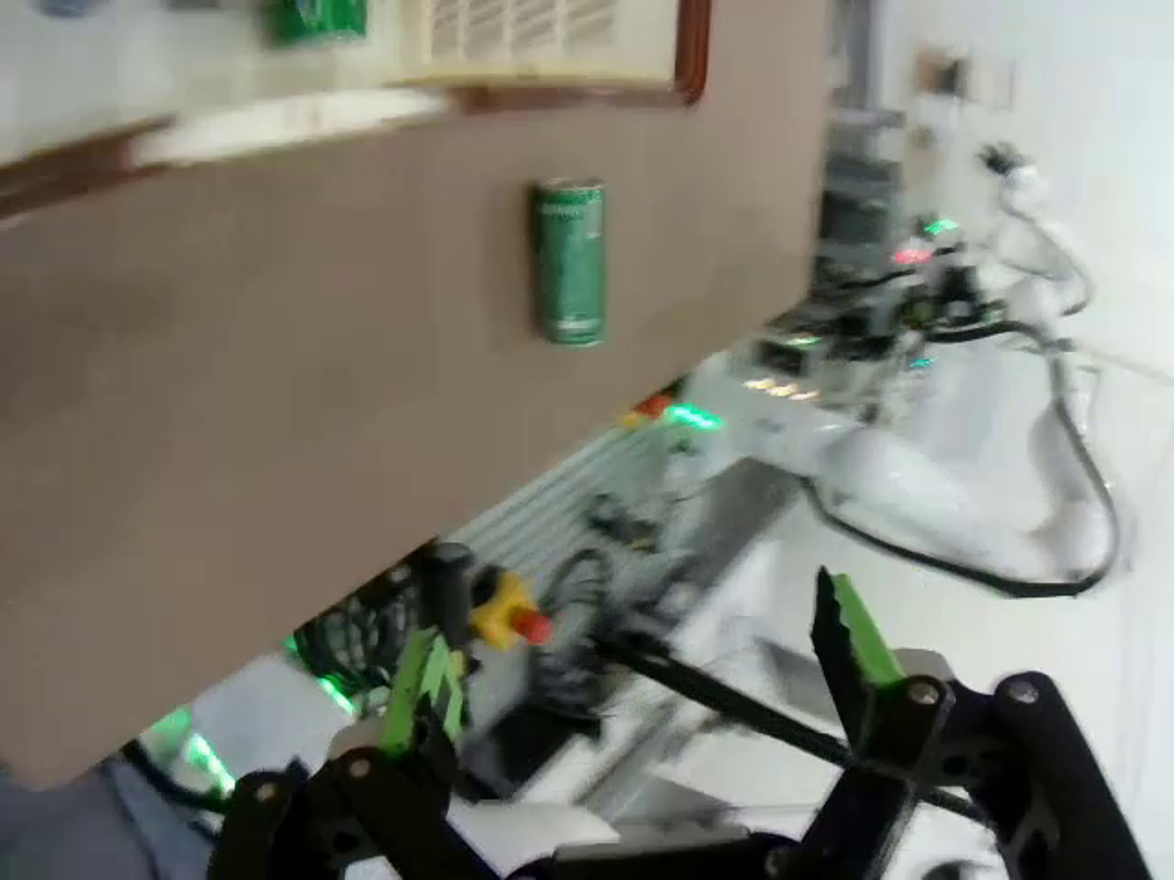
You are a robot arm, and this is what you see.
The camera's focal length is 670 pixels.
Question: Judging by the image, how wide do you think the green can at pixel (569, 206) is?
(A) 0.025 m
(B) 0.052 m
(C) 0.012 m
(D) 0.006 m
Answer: B

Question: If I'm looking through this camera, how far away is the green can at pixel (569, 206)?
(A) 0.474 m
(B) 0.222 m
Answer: A

